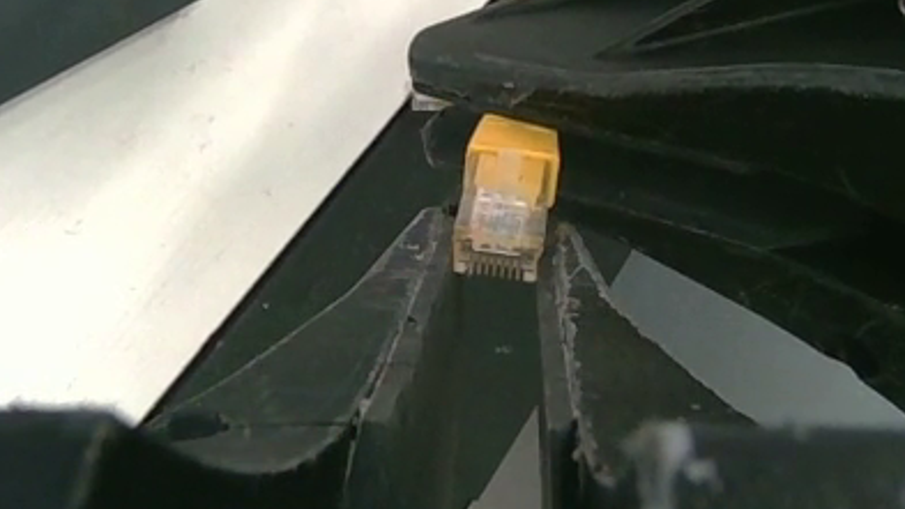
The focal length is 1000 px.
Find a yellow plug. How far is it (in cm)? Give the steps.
Position in the image: (514, 150)
Edges: (463, 192), (551, 205)
Apparent span = sqrt((551 - 463)^2 + (205 - 192)^2) = 89 px
Physical span: about 1.2 cm
Depth = focal length * physical span / apparent span = 1000 * 1.2 / 89 = 13.5 cm
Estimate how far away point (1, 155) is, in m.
0.296
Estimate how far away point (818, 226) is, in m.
0.137
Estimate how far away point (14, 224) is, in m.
0.298
